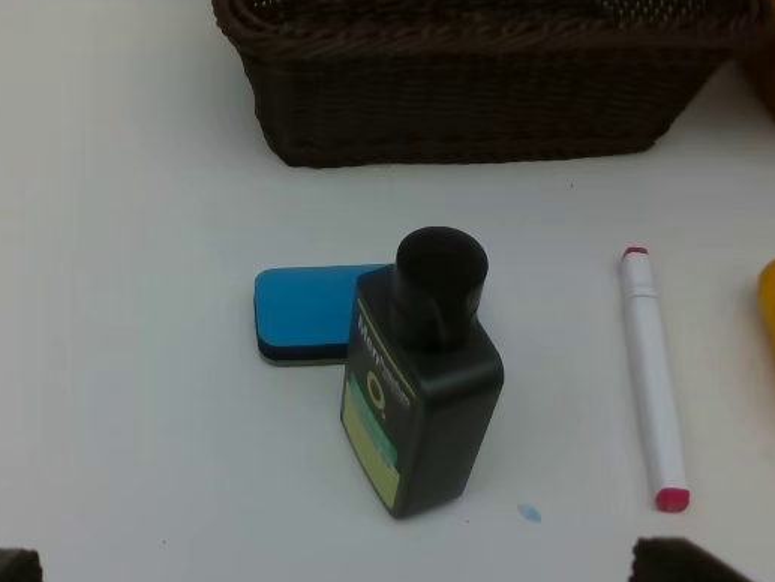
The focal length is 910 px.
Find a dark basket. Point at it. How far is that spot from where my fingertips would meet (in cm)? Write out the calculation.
Where the fingertips would meet: at (334, 574), depth ≈ 12.4 cm
Dark basket: at (369, 75), depth ≈ 45.7 cm
Ahead = object depth - fingertip depth = 45.7 - 12.4 = 33.3 cm
Right of the fingertips ≈ 2.7 cm
Down from the fingertips ≈ -16.9 cm
Total distance = √(ahead² + right² + down²) = √(33.3² + 2.7² + (-16.9)²) = 37.4 cm
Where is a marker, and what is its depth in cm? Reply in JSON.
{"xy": [642, 315], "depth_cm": 46.1}
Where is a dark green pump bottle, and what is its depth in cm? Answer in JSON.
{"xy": [423, 369], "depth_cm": 32.4}
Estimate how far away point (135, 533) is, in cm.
39.1
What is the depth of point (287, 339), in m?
0.435
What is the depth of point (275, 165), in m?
0.526
